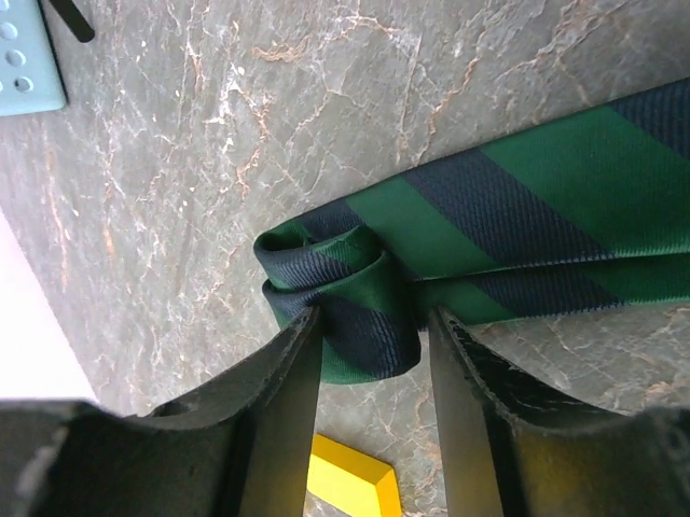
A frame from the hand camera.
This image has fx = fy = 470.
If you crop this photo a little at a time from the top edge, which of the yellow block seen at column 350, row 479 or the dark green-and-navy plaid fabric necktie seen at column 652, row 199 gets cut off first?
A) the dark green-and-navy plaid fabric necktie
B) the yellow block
A
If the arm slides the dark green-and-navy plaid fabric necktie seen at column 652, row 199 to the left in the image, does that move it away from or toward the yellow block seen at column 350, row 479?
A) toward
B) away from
A
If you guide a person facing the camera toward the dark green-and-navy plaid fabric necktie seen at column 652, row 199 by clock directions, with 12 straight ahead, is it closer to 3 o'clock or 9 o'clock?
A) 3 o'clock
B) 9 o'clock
B
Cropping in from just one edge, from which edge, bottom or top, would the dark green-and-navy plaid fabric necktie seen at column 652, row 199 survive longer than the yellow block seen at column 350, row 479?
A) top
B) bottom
B
